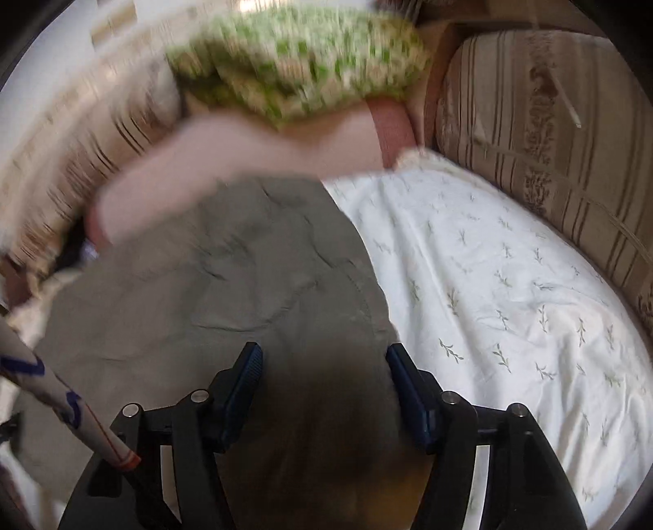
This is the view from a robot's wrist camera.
Of point (129, 362) and point (124, 266), the lower depth value goes to point (129, 362).
The distance between the lens and point (307, 85) is 29.4 centimeters.
Between point (414, 425) and point (224, 122), the lens is nearest to point (414, 425).
The range from the camera to point (128, 157) is 36.4 centimeters.
